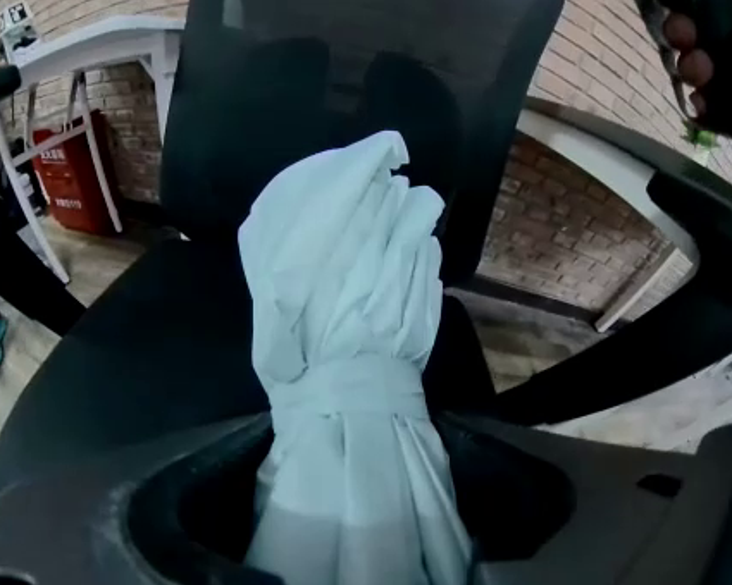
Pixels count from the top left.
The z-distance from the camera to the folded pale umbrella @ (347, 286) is 0.082 metres.
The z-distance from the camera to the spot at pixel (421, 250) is 0.095 metres.
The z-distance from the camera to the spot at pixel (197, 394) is 0.208 metres.
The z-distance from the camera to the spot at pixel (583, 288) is 1.132 metres.
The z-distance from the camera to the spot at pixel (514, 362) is 1.008 metres.
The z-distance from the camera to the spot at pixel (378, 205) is 0.087 metres.
